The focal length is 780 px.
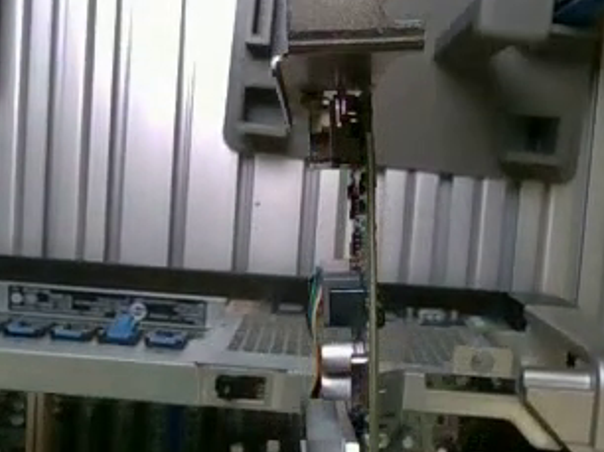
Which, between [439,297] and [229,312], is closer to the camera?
[229,312]

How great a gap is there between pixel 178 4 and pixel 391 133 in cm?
14.8

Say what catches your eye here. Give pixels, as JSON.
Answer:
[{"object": "silver bracket", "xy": [346, 32]}]

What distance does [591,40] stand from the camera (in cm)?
42.0

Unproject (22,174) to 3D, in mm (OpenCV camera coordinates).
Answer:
(-171, -31, 468)

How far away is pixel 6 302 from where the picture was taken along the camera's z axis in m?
0.456

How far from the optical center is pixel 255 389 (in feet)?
0.995

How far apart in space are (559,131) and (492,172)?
2.00 inches

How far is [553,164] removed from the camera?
427mm

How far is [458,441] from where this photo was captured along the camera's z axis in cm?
45.4

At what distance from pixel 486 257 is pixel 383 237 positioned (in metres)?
0.062

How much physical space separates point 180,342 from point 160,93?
0.192m

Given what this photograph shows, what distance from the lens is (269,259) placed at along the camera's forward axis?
471mm

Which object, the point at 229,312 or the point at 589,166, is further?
the point at 589,166

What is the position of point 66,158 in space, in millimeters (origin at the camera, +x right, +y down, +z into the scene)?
(-143, -41, 467)

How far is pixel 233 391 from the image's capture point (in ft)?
0.996

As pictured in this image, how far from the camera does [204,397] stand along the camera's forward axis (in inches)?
11.96

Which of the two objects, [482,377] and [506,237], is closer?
[482,377]
